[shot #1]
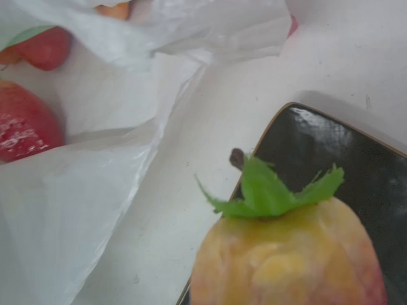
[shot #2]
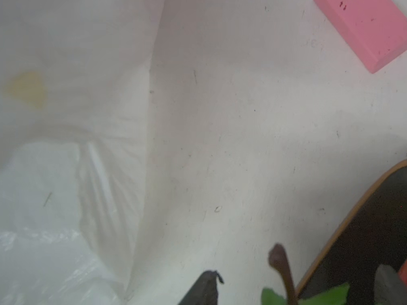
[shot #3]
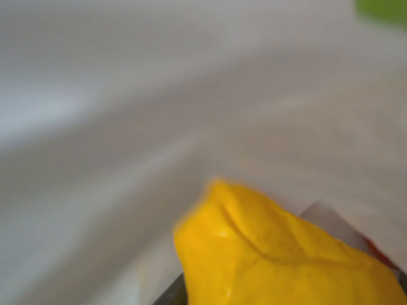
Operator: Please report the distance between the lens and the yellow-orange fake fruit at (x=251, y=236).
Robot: Roughly 7.0 cm.
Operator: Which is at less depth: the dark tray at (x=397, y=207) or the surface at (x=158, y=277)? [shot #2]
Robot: The dark tray at (x=397, y=207).
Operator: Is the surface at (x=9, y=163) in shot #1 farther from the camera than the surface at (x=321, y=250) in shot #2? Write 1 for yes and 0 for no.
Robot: 1
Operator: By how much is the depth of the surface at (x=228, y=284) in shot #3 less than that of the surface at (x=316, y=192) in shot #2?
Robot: 6.8 cm.
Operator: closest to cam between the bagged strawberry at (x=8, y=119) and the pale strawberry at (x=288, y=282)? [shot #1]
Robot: The pale strawberry.
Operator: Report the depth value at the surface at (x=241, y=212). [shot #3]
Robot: Roughly 7.4 cm.
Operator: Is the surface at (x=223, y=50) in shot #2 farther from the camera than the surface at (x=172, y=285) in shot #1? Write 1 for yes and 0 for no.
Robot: 0
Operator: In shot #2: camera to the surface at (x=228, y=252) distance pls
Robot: Roughly 14.6 cm.
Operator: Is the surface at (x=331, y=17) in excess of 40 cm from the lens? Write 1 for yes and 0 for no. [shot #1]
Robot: 0
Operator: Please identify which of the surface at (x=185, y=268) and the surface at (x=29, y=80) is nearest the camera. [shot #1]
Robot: The surface at (x=185, y=268).
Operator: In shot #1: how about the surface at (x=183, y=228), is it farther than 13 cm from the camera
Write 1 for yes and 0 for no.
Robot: 1
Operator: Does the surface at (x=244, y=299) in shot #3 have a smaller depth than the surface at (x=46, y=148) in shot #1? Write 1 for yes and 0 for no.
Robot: 1
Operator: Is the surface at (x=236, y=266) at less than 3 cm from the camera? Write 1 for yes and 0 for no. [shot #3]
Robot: 0
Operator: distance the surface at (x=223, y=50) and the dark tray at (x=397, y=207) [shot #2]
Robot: Roughly 12.7 cm.
